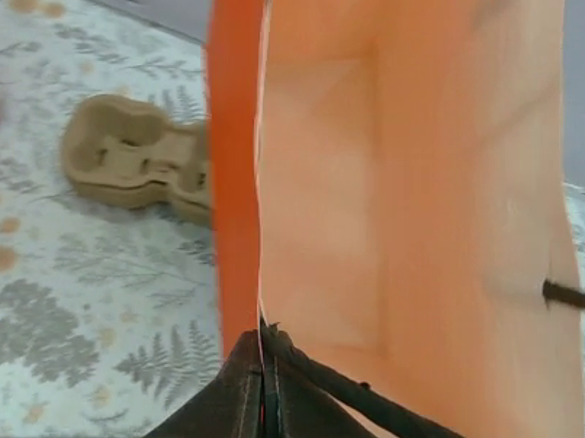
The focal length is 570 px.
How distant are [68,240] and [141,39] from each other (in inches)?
11.41

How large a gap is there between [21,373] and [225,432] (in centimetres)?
52.3

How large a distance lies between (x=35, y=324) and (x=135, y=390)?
0.122 meters

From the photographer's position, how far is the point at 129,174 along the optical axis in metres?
0.592

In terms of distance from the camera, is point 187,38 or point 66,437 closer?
point 66,437

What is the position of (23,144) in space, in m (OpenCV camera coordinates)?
(-0.305, -0.085, 0.643)

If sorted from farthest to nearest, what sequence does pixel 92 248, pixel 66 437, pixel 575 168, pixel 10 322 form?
pixel 575 168 > pixel 92 248 > pixel 10 322 > pixel 66 437

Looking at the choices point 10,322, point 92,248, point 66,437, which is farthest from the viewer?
point 92,248

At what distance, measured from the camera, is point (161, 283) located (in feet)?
1.916

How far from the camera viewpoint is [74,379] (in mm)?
527

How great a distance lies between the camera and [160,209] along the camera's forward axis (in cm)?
62.4

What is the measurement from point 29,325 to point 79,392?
0.281 feet

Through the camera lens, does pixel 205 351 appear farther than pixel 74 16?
No

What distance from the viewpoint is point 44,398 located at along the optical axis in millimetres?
515

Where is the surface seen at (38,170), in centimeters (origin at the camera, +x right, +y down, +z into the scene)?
(-28.3, -5.4, 62.9)

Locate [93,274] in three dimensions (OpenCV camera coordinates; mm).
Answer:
(-206, 58, 579)

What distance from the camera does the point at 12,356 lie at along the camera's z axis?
20.86 inches

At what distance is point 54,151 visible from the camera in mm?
644

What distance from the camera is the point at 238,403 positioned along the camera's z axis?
0.091m

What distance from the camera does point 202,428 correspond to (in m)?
0.080

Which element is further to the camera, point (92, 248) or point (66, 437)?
point (92, 248)

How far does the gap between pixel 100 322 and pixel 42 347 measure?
0.059m

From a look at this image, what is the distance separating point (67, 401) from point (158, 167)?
0.792 ft
